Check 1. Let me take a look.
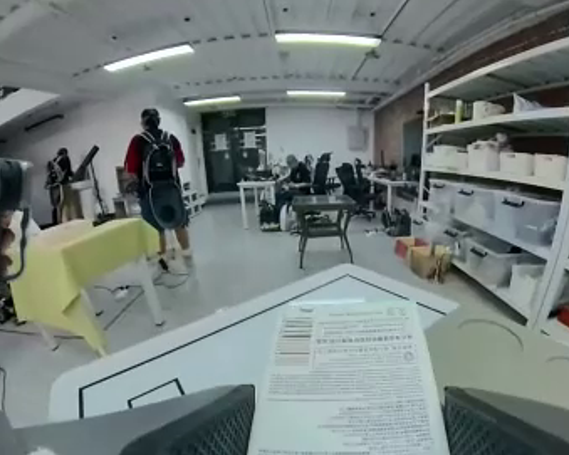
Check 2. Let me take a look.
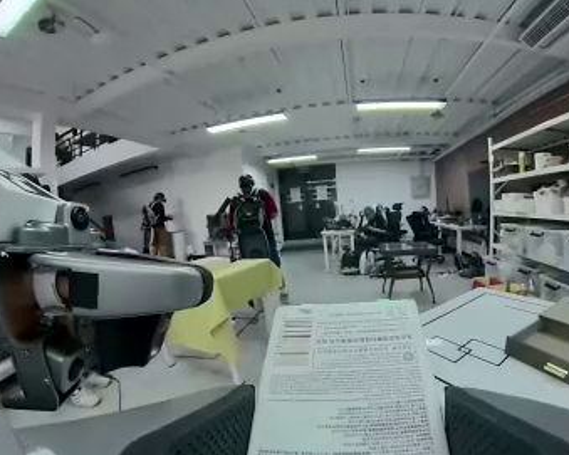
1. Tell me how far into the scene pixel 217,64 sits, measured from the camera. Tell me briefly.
Looking through the camera, pixel 217,64 is about 274 cm away.
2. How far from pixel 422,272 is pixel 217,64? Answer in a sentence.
The vector from pixel 217,64 to pixel 422,272 has a length of 334 cm.
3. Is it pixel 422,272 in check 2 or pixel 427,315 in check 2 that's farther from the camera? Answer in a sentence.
Between pixel 422,272 in check 2 and pixel 427,315 in check 2, the greater distance from the camera belongs to pixel 422,272 in check 2.
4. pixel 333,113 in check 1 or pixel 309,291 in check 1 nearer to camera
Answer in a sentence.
Between pixel 333,113 in check 1 and pixel 309,291 in check 1, the one closer to the camera is pixel 309,291 in check 1.
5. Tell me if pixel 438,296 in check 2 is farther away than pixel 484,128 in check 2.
no
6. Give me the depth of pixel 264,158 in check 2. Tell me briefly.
Pixel 264,158 in check 2 is at a depth of 615 cm.
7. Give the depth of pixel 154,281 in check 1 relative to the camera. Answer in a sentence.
Judging by eye, pixel 154,281 in check 1 is 253 cm from the camera.
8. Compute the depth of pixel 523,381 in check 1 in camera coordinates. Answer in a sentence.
Pixel 523,381 in check 1 has a depth from the camera of 15 cm.
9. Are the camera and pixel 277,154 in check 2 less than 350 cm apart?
no
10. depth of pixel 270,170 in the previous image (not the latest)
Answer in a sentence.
The camera sees pixel 270,170 in the previous image (not the latest) at a depth of 458 cm.
